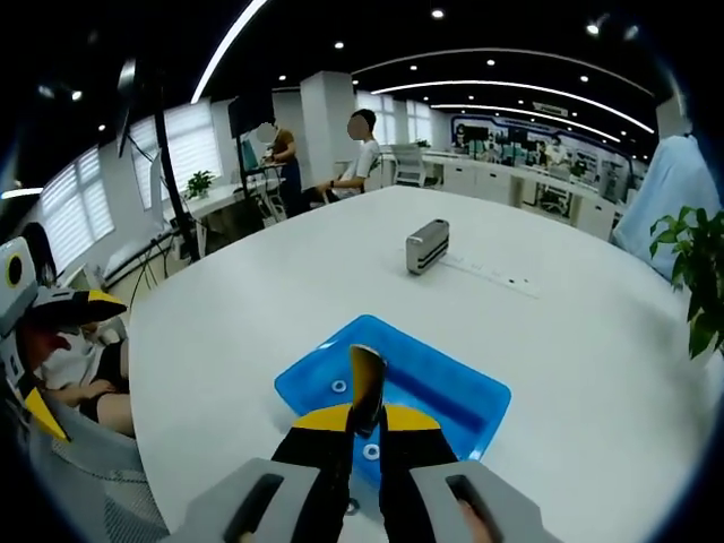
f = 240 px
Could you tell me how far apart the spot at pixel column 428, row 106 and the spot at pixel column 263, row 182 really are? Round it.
5.6 meters
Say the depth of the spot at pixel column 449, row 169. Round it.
2.2 meters
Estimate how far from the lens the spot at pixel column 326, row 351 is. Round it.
0.2 meters
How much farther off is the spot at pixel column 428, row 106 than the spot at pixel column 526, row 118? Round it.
1.4 meters
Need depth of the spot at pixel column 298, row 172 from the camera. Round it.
2.0 meters
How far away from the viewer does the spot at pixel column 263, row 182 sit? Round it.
1.8 meters
